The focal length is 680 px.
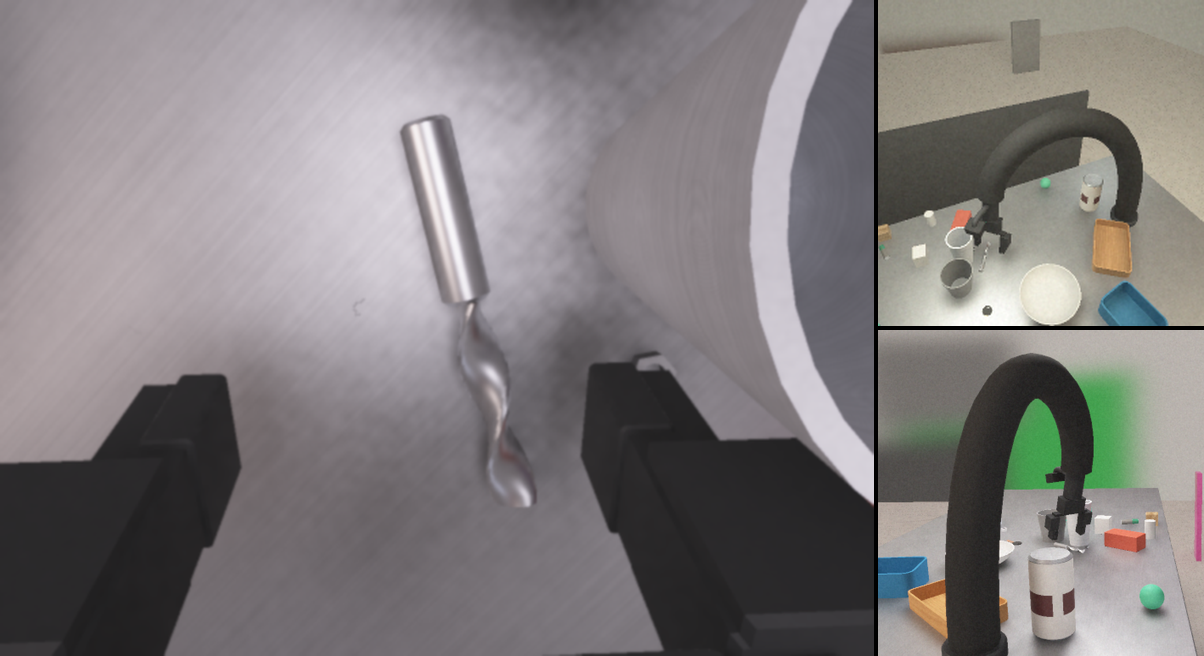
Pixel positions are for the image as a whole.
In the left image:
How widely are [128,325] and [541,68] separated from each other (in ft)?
0.380

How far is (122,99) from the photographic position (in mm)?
157

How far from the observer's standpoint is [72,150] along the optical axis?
15.9 centimetres

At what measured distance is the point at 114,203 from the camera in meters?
0.161

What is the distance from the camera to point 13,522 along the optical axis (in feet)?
0.277

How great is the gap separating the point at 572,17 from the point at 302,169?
0.071 meters

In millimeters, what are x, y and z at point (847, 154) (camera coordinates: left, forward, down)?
(-81, 134, -34)

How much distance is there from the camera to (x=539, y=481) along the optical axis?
174 millimetres

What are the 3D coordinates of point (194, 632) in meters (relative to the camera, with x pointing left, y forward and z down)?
(0.064, 0.181, 0.081)

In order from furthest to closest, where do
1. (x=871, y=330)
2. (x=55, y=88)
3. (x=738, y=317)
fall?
(x=55, y=88), (x=871, y=330), (x=738, y=317)

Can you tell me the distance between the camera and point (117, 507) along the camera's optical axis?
3.42 inches

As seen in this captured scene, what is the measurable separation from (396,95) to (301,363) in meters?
0.067

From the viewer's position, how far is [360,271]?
0.164 metres

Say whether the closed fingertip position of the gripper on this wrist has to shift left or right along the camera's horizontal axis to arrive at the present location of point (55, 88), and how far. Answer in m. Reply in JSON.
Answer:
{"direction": "left", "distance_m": 0.083}

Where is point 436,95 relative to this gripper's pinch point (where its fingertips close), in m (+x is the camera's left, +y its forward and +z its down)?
(-0.005, 0.030, -0.071)

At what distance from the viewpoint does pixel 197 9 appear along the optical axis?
154mm

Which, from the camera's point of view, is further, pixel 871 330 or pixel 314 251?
pixel 314 251

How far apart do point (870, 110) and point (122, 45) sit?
0.155 m

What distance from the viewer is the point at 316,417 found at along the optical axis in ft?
0.560

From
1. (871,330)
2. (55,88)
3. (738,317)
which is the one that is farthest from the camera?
(55,88)

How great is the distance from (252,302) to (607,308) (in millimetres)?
86

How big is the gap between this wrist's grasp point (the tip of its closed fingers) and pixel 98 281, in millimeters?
90

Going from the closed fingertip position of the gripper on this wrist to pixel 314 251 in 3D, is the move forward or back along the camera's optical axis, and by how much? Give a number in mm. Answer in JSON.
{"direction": "forward", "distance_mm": 36}

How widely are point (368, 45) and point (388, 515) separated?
11.4 centimetres

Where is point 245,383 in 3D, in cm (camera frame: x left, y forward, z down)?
(4.8, 16.9, 1.4)

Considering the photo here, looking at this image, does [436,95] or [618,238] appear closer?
[618,238]
